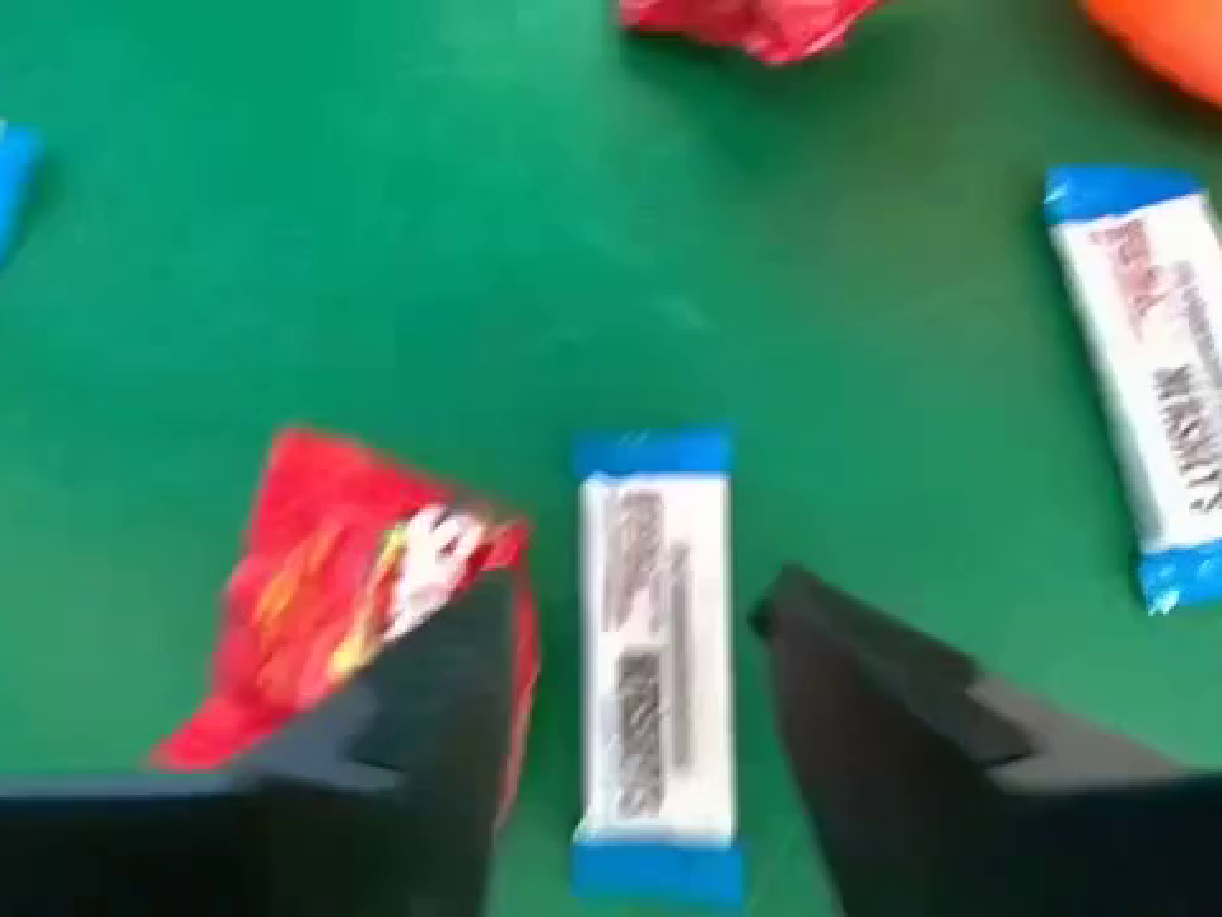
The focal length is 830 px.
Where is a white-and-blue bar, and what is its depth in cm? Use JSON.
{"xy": [653, 551], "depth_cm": 17.2}
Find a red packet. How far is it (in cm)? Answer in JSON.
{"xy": [342, 599], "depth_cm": 16.4}
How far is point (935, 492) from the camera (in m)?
0.175
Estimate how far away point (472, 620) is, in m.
0.087
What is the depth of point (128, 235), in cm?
19.3
